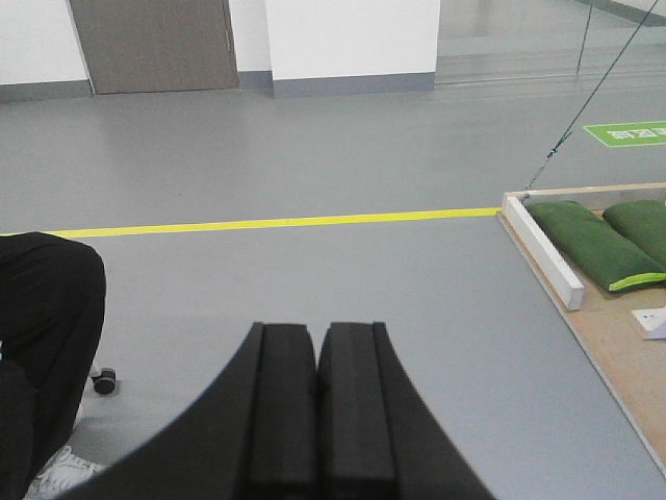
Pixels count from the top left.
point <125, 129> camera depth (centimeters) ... 283.1
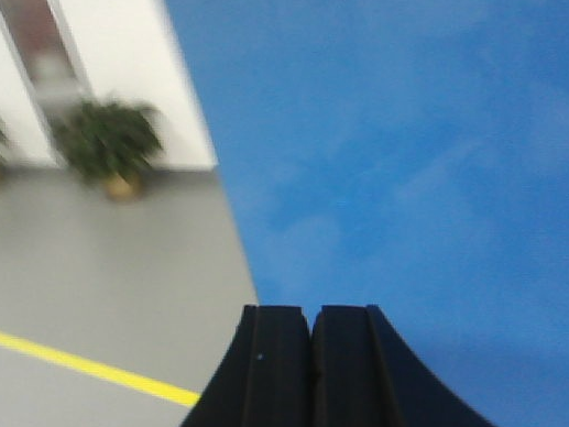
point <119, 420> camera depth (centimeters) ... 174.2
